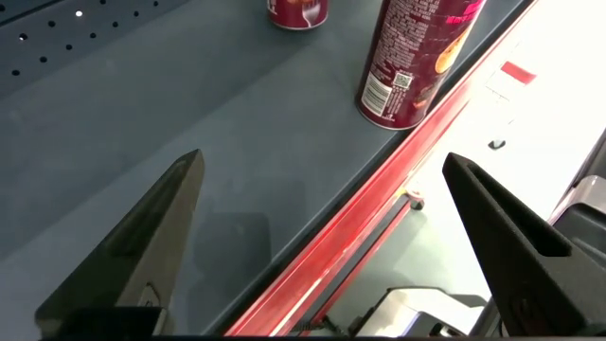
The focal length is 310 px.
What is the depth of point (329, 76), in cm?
30.8
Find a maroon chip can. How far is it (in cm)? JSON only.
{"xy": [423, 26], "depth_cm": 19.9}
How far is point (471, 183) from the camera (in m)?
0.11
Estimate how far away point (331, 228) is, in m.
0.24
